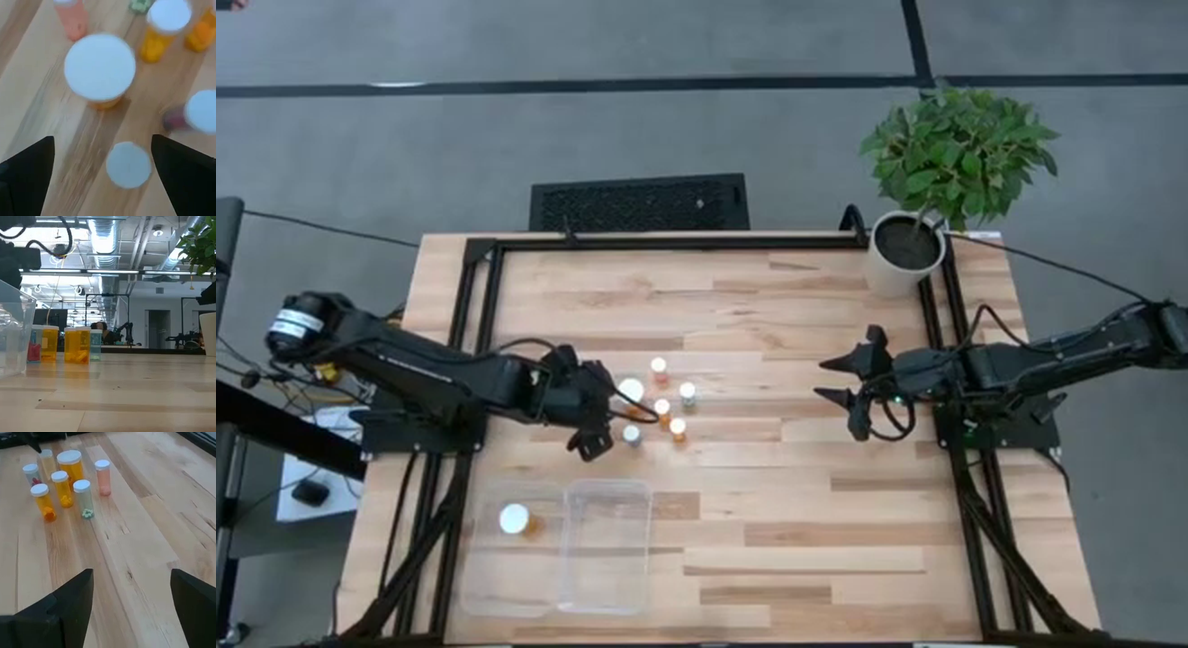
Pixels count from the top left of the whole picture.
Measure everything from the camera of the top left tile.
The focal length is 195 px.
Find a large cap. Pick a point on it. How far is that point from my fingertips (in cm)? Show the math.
Where the fingertips would meet: at (101, 144), depth ~ 11.0 cm
Large cap: at (99, 66), depth ~ 12.3 cm
Forward = object depth - fingertip depth = 12.3 - 11.0 = 1.3 cm
Right of the fingertips ~ 0.0 cm
Down from the fingertips ~ -4.7 cm
Distance = sqrt(forward**2 + right**2 + down**2) = sqrt(1.3**2 + 0.0**2 + (-4.7)**2) = 4.9 cm
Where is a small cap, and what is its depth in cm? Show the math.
Pixel: (129, 165)
Edges: (108, 155), (149, 176)
Size in the image = sqrt((149 - 108)**2 + (176 - 155)**2) = 46 px
True size ~ 2.7 cm
Depth = focal length * true size / size in the image = 195 * 2.7 / 46 = 11.4 cm
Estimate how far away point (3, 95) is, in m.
0.199
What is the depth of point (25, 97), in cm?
19.6
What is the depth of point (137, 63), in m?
0.189
